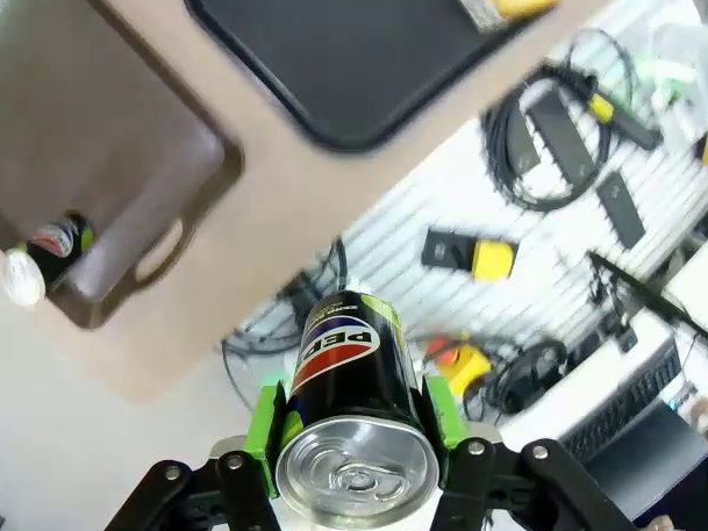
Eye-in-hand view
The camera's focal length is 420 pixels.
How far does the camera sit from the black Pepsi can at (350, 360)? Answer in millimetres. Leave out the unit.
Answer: 133
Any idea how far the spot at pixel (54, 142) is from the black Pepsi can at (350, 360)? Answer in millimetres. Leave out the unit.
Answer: 408
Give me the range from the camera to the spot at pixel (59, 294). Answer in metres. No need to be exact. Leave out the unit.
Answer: 0.40
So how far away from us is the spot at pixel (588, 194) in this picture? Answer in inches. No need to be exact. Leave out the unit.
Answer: 25
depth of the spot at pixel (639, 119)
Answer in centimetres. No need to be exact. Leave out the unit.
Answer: 58
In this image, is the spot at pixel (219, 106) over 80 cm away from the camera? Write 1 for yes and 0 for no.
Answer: 0
